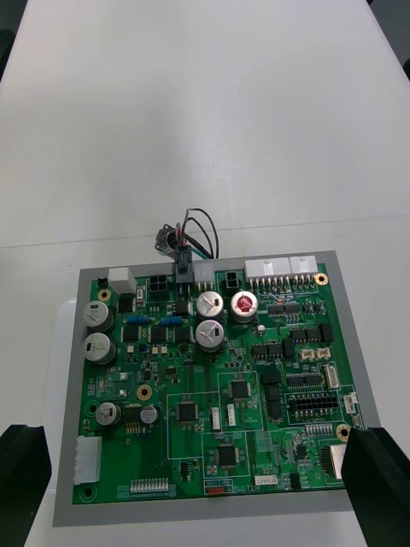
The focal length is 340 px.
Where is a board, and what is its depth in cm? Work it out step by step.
Location: (282, 422)
Opposite edges: (82, 392), (351, 375)
Apparent span = √((351 - 82)² + (392 - 375)²) = 270 px
Real span ≈ 17.3 cm
Distance = focal length · real span / apparent span = 340 · 17.3 / 270 = 21.8 cm
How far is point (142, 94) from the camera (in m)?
0.577
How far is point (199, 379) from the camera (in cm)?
21.7
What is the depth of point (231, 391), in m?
0.213
